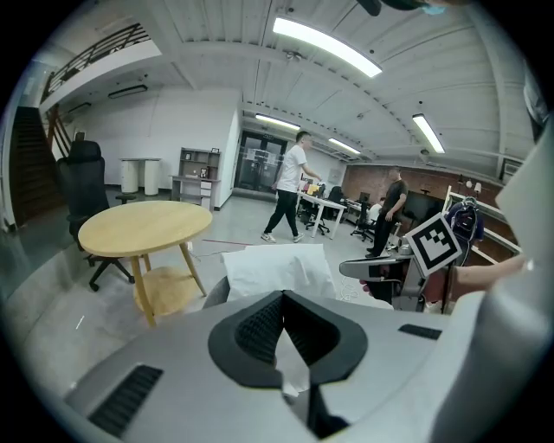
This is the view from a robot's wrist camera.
[request] For this image, determine the depth of point (340, 163).
[reply] approximately 5.16 m
[request] Depth-wise, point (370, 188) or point (351, 221): which comes first?
[reply] point (370, 188)
[request] Quick one: depth of point (362, 171)?
[reply] approximately 4.43 m
[request] Checking: how far is point (259, 184) from my camera right now?
[reply] approximately 5.20 m
[request] Say which is more distant from the camera: point (312, 153) or point (246, 274).
[reply] point (312, 153)
[request] What distance separates point (312, 153) from point (351, 221)?
[reply] approximately 3.15 m
